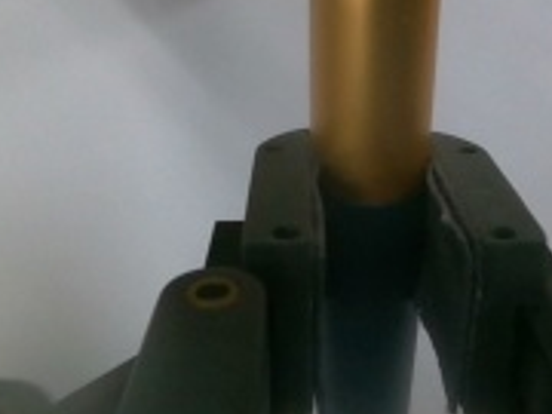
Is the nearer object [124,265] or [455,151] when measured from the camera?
[455,151]

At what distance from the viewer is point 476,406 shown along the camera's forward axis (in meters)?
0.078

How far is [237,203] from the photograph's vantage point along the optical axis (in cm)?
18.8

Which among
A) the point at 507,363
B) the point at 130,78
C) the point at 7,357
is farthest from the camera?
the point at 130,78

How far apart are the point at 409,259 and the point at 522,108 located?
0.394ft

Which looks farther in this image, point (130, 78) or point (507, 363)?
point (130, 78)

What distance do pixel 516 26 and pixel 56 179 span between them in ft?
0.474

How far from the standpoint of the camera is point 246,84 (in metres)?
0.199

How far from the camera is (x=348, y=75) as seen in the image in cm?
6.8

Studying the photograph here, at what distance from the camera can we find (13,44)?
8.30 inches

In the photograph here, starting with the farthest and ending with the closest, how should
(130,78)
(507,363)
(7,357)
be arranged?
(130,78)
(7,357)
(507,363)

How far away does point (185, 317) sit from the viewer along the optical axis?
0.067 m

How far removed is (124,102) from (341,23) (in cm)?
14.5

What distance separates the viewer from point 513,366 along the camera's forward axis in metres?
0.076

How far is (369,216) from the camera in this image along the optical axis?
0.274 ft

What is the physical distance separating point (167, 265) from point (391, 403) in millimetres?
103

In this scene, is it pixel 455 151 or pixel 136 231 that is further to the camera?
pixel 136 231

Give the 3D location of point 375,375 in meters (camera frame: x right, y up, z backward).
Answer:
(0.014, -0.023, -0.092)

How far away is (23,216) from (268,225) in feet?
0.455

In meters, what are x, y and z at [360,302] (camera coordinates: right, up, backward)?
(0.011, -0.012, -0.088)

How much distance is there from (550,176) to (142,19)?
13.2 centimetres

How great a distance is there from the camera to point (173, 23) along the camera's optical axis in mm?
208

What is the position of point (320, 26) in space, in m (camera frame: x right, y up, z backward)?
(0.005, 0.020, -0.070)
